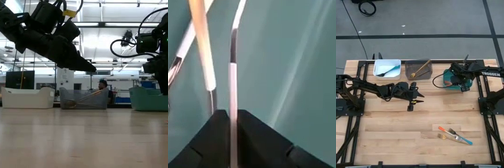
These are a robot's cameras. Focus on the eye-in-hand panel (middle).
Not the pixel distance, the real one: how far is the spot at pixel (292,84) from the spot at pixel (330,156)? (Unit: inches) Answer in a sentence.
The spot at pixel (330,156) lies at a distance from the spot at pixel (292,84) of about 1.7 inches.
How far is the spot at pixel (292,84) from where the picture was taken? (Unit: inches) Answer in a sentence.
Measured from the camera, the spot at pixel (292,84) is 6.8 inches away.
Could you figure out which of the spot at pixel (178,2) and the spot at pixel (292,134) is farther away? Answer in a sentence.
Given the spot at pixel (178,2) and the spot at pixel (292,134), the farther one from the lens is the spot at pixel (292,134).
What depth would a depth sensor at the camera report for the spot at pixel (214,25)? (Unit: inches) Answer in a sentence.
The estimated depth of the spot at pixel (214,25) from the camera is 5.5 inches.
Can you tell how much farther the camera is from the spot at pixel (195,119) than from the spot at pixel (181,31)? (Unit: inches) Answer in a sentence.
The spot at pixel (195,119) is farther from the camera than the spot at pixel (181,31) by 0.9 inches.
The spot at pixel (330,156) is how far from the camera? (Unit: inches) Answer in a sentence.
From the lens, the spot at pixel (330,156) is about 6.3 inches away.
